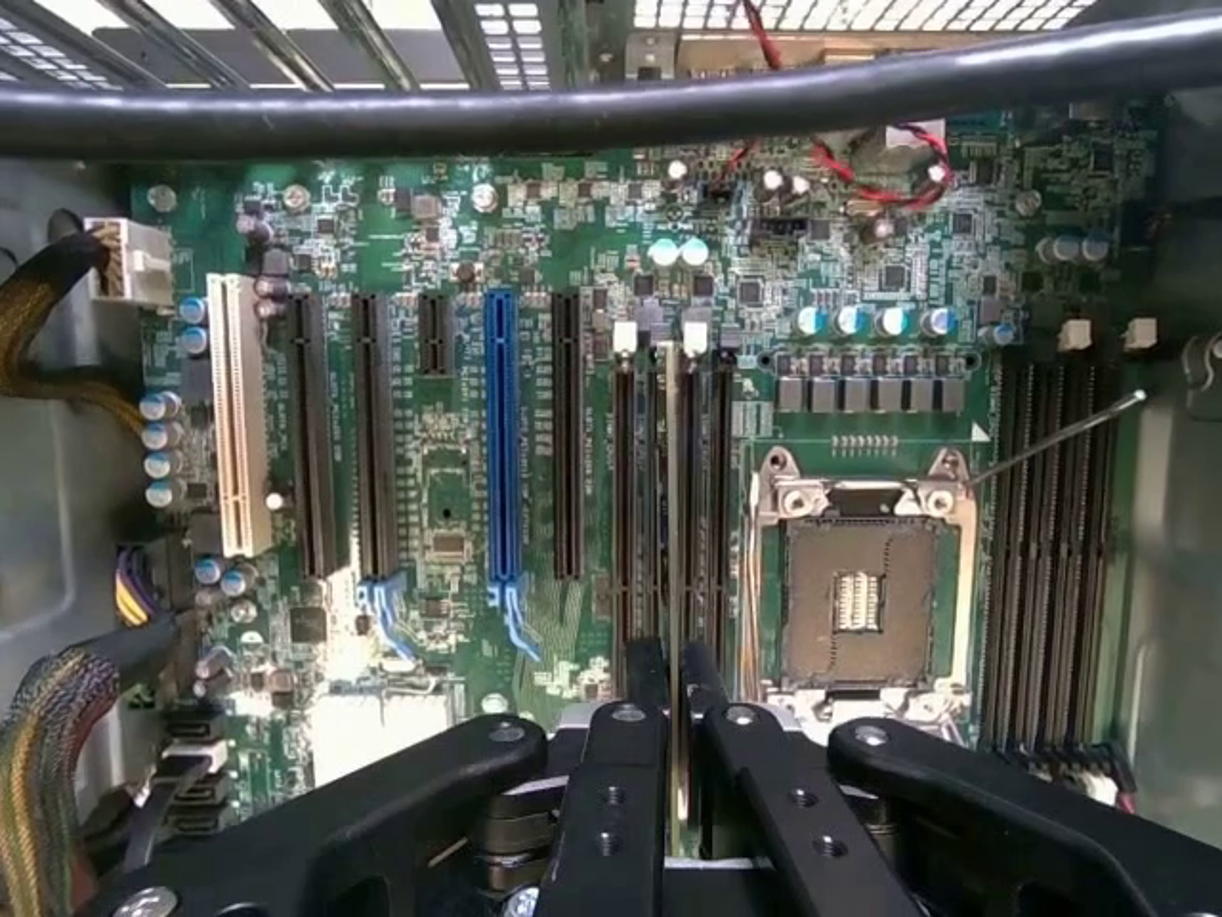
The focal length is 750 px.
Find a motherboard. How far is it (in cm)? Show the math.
Location: (499, 419)
Opposite edges: (149, 496), (997, 441)
Span in the image = √((997 − 149)² + (496 − 441)²) = 850 px
Physical span ≈ 27.2 cm
Depth = focal length × physical span ÷ span in the image = 750 × 27.2 ÷ 850 = 24.0 cm
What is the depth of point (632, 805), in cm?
8.7
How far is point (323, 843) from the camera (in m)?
0.080
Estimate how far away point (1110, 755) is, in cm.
25.1
